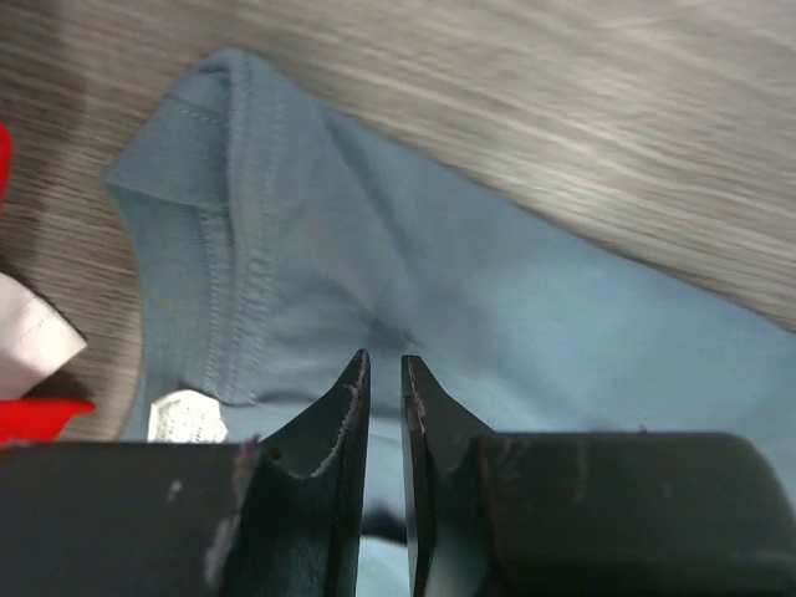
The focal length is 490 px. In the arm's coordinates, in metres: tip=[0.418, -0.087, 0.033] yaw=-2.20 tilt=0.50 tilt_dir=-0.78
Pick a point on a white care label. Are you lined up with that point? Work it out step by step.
White care label: pixel (187, 417)
Going straight down, the gripper lands at: (384, 337)
Gap right in the image ≈ -0.070 m
Gap up in the image ≈ -0.030 m
Image right, in the arm's axes = (cos(yaw), sin(yaw)) = (cos(-2.20), sin(-2.20)) = (-0.589, -0.808)
Image up, in the arm's axes = (-sin(yaw), cos(yaw)) = (0.808, -0.589)
Move = gap right × image right + gap up × image up = -0.070 × (-0.589, -0.808) + (-0.030) × (0.808, -0.589) = (0.017, 0.074) m
New position = tip + move = (0.418, -0.087) + (0.017, 0.074) = (0.435, -0.013) m
Length of the move = √(0.017² + 0.074²) = 0.076 m
Lined up (within 0.02 m)? 0.076 ≥ 0.02, so no
